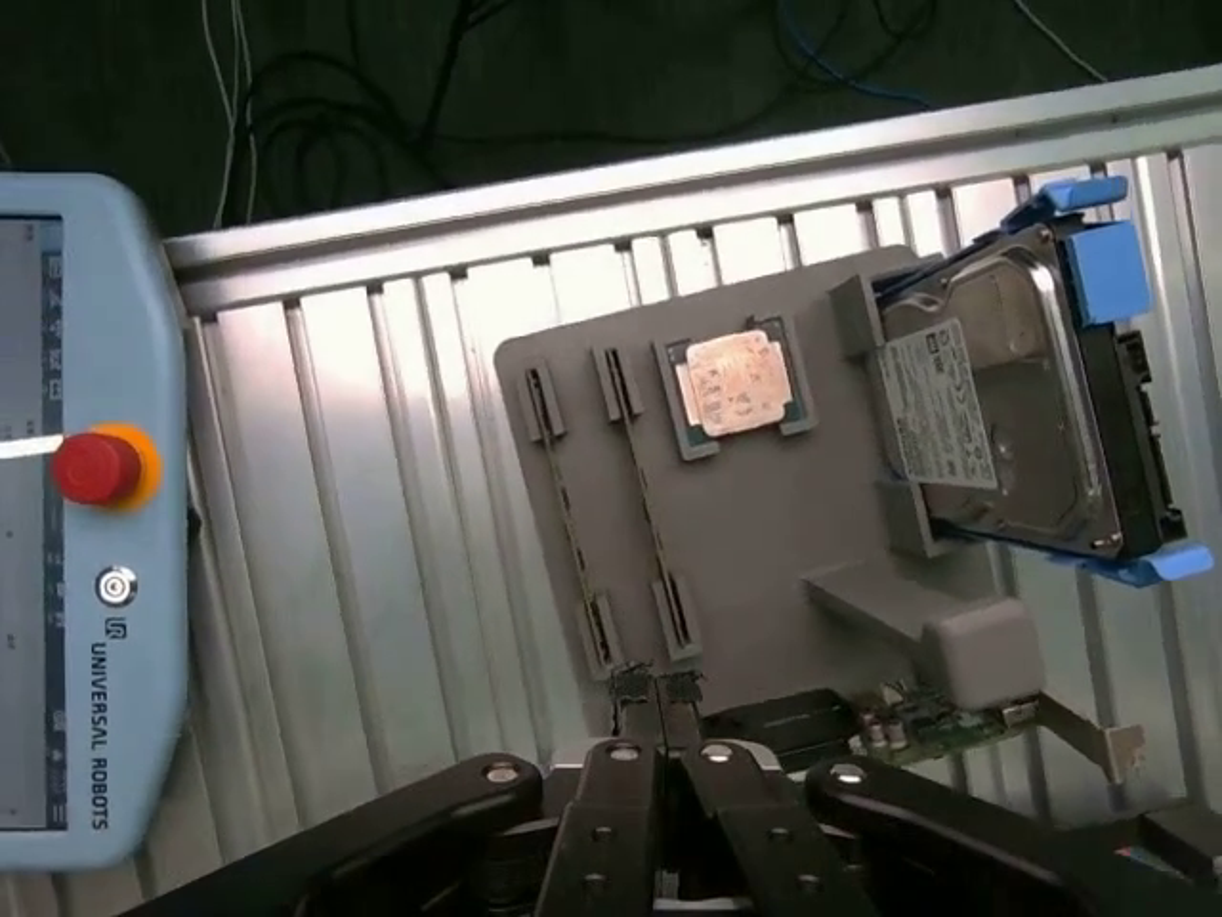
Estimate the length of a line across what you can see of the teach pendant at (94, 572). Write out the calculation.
Actual size ≈ 29.1 cm
Opposite edges: (94, 174), (94, 868)
Apparent size = 868 − 174 = 694 px
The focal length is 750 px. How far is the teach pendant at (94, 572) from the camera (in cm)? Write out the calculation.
Depth = focal length × actual size / apparent size = 750 × 29.1 / 694 = 31.4 cm
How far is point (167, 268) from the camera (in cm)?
32.7
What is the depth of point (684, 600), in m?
0.335
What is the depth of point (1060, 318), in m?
0.213
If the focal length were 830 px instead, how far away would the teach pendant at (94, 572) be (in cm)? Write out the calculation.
Depth = focal length × actual size / apparent size = 830 × 29.1 / 694 = 34.8 cm
